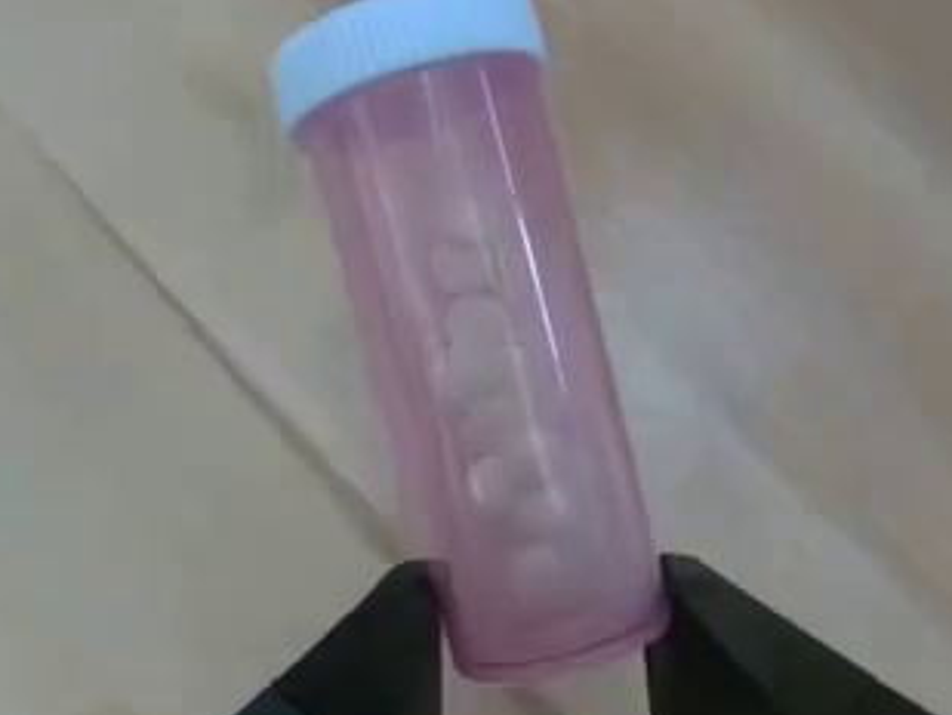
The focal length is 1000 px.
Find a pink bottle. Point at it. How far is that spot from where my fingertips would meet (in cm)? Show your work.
Where the fingertips would meet: pixel (547, 605), depth ≈ 10.9 cm
Pink bottle: pixel (479, 337), depth ≈ 9.5 cm
Ahead = object depth - fingertip depth = 9.5 - 10.9 = -1.4 cm
Right of the fingertips ≈ -0.8 cm
Down from the fingertips ≈ -2.8 cm
Straight-line distance = √(ahead² + right² + down²) = √((-1.4)² + (-0.8)² + (-2.8)²) = 3.2 cm
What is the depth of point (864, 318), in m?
0.135
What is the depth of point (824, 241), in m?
0.137
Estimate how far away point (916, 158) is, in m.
0.137
